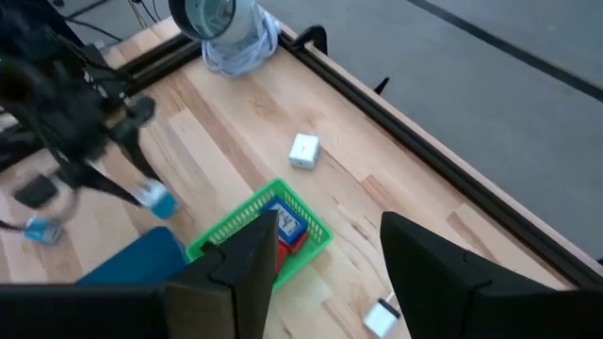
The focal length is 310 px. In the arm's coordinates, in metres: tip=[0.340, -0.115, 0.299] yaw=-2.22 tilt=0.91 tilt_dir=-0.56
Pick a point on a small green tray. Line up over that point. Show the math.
Small green tray: pixel (243, 215)
Going straight down, the gripper lands at: (340, 318)
Offset right in the picture ~ -0.122 m
Offset up in the picture ~ 0.122 m
Picture right, in the arm's axes = (cos(yaw), sin(yaw)) = (cos(-2.22), sin(-2.22)) = (-0.605, -0.797)
Picture up, in the arm's axes = (-sin(yaw), cos(yaw)) = (0.797, -0.605)
Move = offset right * picture right + offset up * picture up = -0.122 * (-0.605, -0.797) + 0.122 * (0.797, -0.605) = (0.171, 0.023) m
Goal = tip + move = (0.340, -0.115) + (0.171, 0.023) = (0.511, -0.092) m
Length of the move = sqrt(0.171**2 + 0.023**2) = 0.173 m
Lined up before the move (within 0.02 m)? 0.173 >= 0.02, so no
